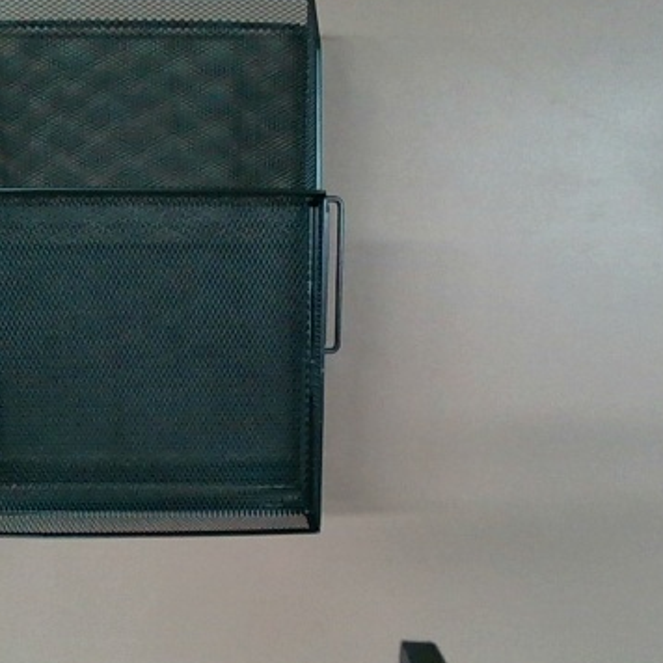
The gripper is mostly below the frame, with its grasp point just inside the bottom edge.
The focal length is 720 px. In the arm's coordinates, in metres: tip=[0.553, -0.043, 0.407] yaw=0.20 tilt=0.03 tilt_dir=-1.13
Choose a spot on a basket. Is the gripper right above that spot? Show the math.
Basket: pixel (105, 261)
Where the gripper would land: (218, 397)
Gap right in the image ~ -0.083 m
Gap up in the image ~ 0.106 m
Image right, in the arm's axes = (cos(yaw), sin(yaw)) = (cos(0.20), sin(0.20)) = (0.980, 0.199)
Image up, in the arm's axes = (-sin(yaw), cos(yaw)) = (-0.199, 0.980)
Move = gap right * image right + gap up * image up = -0.083 * (0.980, 0.199) + 0.106 * (-0.199, 0.980) = (-0.102, 0.087) m
Goal = tip + move = (0.553, -0.043) + (-0.102, 0.087) = (0.451, 0.044) m
Length of the move = sqrt((-0.102)**2 + 0.087**2) = 0.134 m
Lined up (within 0.02 m)? 0.134 >= 0.02, so no
